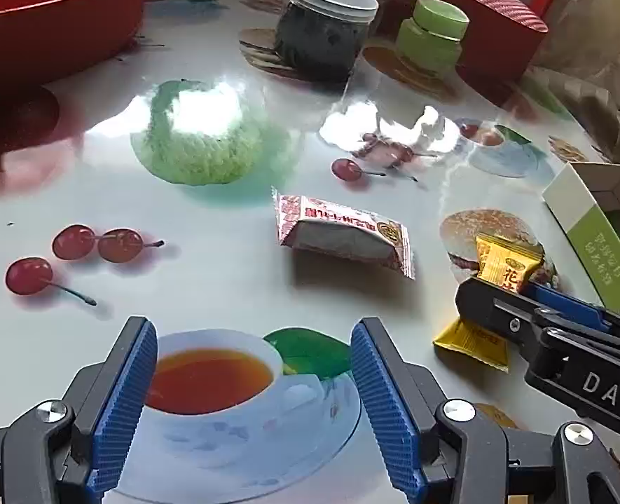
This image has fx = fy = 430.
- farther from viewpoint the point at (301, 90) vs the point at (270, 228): The point at (301, 90).
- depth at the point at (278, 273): 19 centimetres.
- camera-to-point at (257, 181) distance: 22 centimetres.
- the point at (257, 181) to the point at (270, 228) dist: 3 centimetres.
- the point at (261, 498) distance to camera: 13 centimetres.
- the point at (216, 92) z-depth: 25 centimetres.
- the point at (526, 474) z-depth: 7 centimetres.
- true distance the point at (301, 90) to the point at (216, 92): 6 centimetres.
